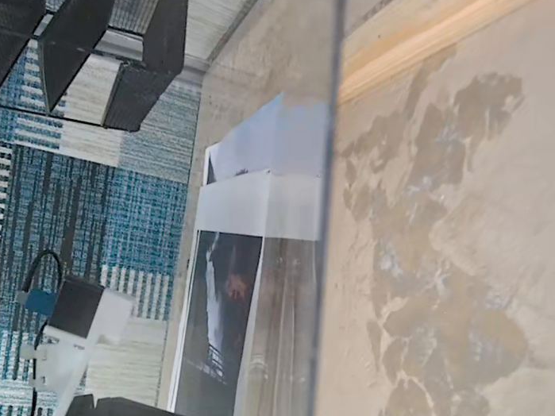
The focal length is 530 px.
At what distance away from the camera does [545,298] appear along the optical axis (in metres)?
0.163

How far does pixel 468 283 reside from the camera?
19.7 cm

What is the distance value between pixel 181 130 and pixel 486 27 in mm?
707

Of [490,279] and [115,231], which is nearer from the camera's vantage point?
[490,279]

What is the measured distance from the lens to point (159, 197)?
86.4 cm

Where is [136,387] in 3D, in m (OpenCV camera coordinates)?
(-0.225, 0.272, 0.826)

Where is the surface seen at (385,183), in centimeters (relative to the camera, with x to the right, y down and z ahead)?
(5.3, -0.9, 26.8)

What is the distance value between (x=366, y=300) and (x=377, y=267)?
0.017 m

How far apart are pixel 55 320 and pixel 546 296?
273 mm

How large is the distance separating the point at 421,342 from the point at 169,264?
68.7cm

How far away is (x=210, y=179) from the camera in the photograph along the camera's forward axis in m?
0.639

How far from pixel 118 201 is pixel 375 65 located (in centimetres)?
63.6

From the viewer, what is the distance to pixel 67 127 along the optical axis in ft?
2.704

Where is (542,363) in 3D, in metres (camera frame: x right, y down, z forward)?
(0.081, 0.045, 0.158)

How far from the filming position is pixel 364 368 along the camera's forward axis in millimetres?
251

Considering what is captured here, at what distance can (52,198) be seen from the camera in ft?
2.651

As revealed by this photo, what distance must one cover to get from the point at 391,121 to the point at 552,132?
10.4 centimetres

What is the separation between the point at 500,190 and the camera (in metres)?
0.192

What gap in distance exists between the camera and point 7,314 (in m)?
0.772
